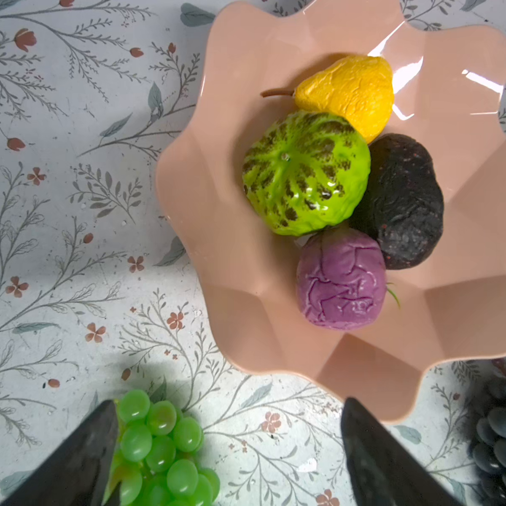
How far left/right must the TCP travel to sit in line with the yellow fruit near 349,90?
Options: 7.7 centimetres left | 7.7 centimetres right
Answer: 7.7 centimetres right
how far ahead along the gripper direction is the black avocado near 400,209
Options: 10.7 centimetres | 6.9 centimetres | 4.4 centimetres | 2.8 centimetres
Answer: 10.7 centimetres
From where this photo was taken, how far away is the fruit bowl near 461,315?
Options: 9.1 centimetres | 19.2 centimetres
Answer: 19.2 centimetres
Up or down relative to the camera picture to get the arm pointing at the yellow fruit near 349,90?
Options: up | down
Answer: up
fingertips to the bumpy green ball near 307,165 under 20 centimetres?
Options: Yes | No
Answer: Yes
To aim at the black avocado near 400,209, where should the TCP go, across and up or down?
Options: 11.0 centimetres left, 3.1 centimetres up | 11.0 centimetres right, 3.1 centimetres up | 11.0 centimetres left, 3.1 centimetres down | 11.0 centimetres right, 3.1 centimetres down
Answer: 11.0 centimetres right, 3.1 centimetres up
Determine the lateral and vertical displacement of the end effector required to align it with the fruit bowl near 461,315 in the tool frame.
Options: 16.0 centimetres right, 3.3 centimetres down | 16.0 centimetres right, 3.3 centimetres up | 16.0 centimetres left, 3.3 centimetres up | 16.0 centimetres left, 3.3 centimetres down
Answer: 16.0 centimetres right, 3.3 centimetres down
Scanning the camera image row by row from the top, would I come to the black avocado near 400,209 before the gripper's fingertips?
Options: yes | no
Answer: yes
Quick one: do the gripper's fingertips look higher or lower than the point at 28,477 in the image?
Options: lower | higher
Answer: higher
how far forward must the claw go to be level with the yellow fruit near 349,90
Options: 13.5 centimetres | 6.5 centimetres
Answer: 13.5 centimetres
